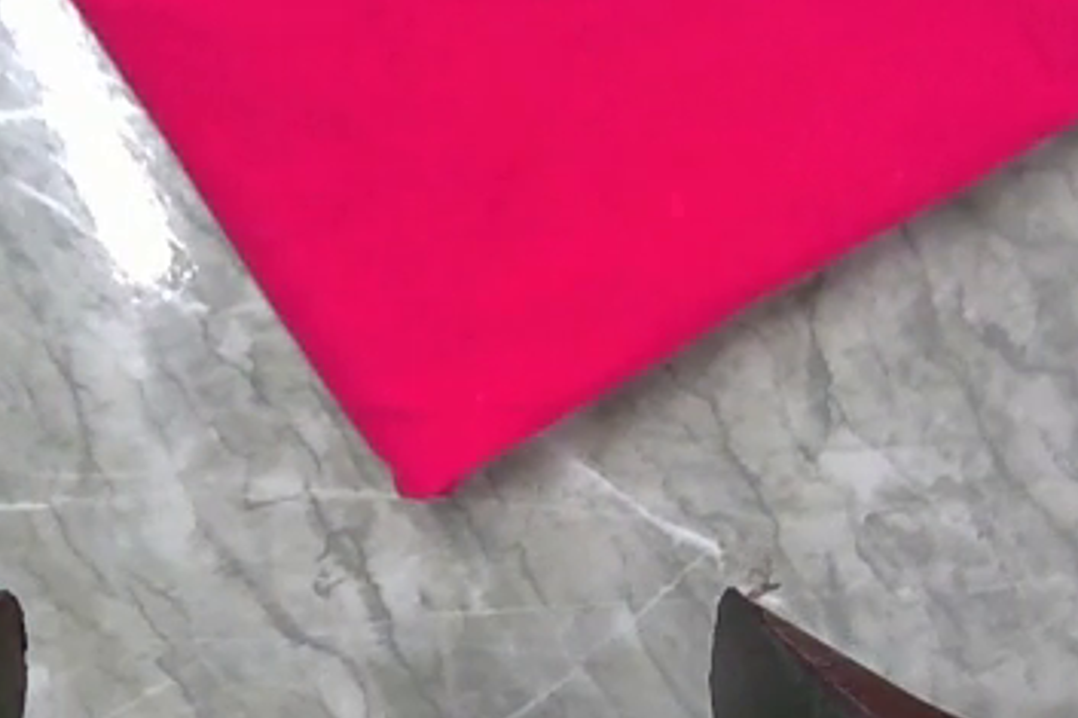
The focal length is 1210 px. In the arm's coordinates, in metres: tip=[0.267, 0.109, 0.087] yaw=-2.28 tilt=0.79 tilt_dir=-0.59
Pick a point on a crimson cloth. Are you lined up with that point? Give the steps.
Crimson cloth: pixel (532, 56)
Spot straight below the gripper: (430, 540)
Error right in the image ≈ 0.019 m
Error up in the image ≈ 0.085 m
Image right, in the arm's axes = (cos(yaw), sin(yaw)) = (cos(-2.28), sin(-2.28)) = (-0.651, -0.759)
Image up, in the arm's axes = (-sin(yaw), cos(yaw)) = (0.759, -0.651)
Move = error right × image right + error up × image up = 0.019 × (-0.651, -0.759) + 0.085 × (0.759, -0.651) = (0.052, -0.070) m
Target = tip + move = (0.267, 0.109) + (0.052, -0.070) = (0.319, 0.039) m
Distance to move = √(0.052² + (-0.070)²) = 0.087 m
Lined up (within 0.02 m)? 0.087 ≥ 0.02, so no
